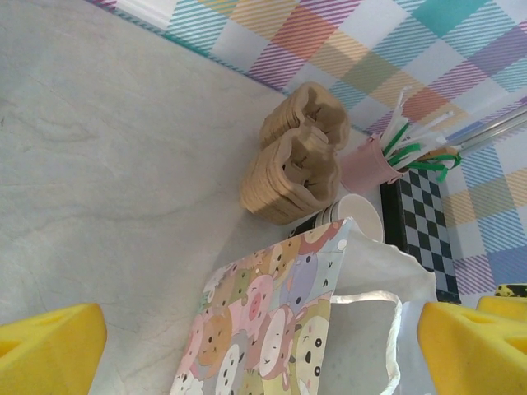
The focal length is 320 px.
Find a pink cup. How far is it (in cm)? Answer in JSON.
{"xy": [366, 169], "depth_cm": 64.0}
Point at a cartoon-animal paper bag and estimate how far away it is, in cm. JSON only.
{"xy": [257, 341], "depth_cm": 27.1}
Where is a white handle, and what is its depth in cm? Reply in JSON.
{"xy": [377, 295], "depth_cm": 19.7}
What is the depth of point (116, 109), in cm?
47.7
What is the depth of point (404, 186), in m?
0.74
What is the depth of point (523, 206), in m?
0.73
